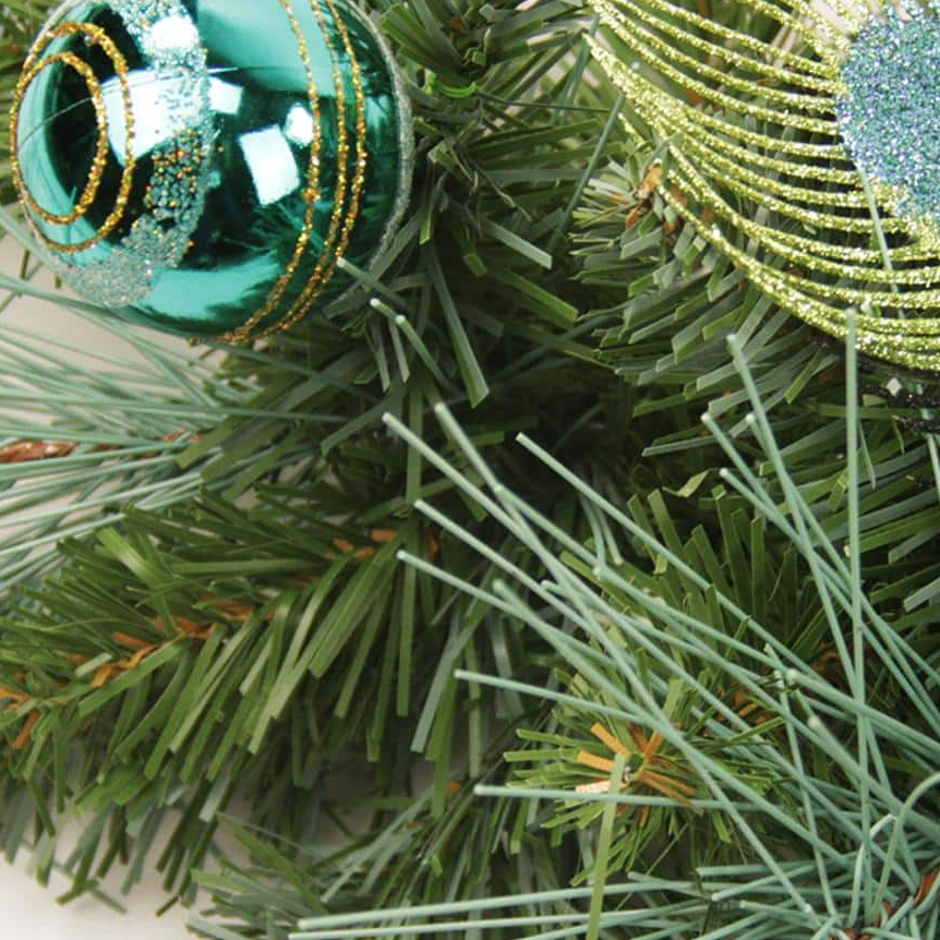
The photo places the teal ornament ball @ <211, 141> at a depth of 366 millimetres.
